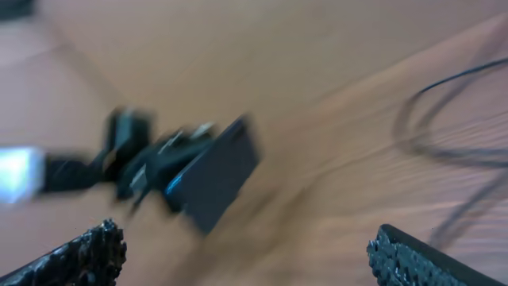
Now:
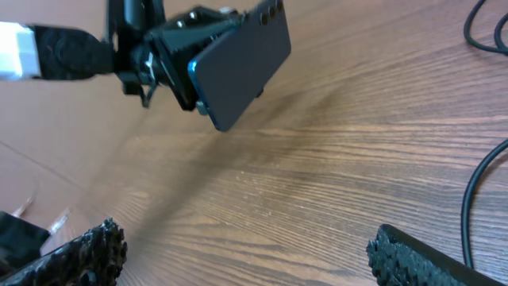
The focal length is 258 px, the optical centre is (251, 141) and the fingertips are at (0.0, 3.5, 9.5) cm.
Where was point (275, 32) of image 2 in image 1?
[242, 147]
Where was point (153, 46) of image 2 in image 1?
[140, 166]
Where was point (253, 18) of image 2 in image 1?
[222, 140]
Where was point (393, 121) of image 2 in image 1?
[358, 212]
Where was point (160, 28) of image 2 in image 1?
[147, 151]
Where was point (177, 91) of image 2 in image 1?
[165, 197]
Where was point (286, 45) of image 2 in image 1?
[252, 158]
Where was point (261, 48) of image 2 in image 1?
[231, 162]
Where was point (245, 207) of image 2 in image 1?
out of view
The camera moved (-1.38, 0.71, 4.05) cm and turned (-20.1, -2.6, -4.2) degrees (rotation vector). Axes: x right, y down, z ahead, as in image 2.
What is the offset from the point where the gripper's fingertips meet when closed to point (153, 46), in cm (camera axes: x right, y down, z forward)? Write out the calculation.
Match in image 1: (140, 166)
Lens distortion: small, but the shift is too small to rely on once the turn is undone
Depth ≈ 27.2 cm
Right of the camera = (x − centre x) × depth / focal length = (153 − 251) × 27.2 / 258 = -10.3 cm
Down from the camera = (y − centre y) × depth / focal length = (46 − 141) × 27.2 / 258 = -10.0 cm
From the fingertips = (right, down, depth) − fingertips = (-10.3, -10.0, 27.2) − (0.0, 3.5, 9.5) = (-10.3, -13.5, 17.7) cm
Is that point where the fingertips would close? no
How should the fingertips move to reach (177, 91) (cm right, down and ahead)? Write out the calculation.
Match in image 1: (165, 197)
Lens distortion: small
Corrected for the turn = (165, 197) rotated by (20.1, 2.6, 4.2) degrees = (178, 99)
Shift in y = 99 − 91 = 8 px, too small to triangulate
Depth ≈ 30.5 cm
Right of the camera = (x − centre x) × depth / focal length = (177 − 251) × 30.5 / 258 = -8.7 cm
Down from the camera = (y − centre y) × depth / focal length = (91 − 141) × 30.5 / 258 = -5.9 cm
From the fingertips = (right, down, depth) − fingertips = (-8.7, -5.9, 30.5) − (0.0, 3.5, 9.5) = (-8.7, -9.4, 21.0) cm
Is that point where the fingertips would close? no
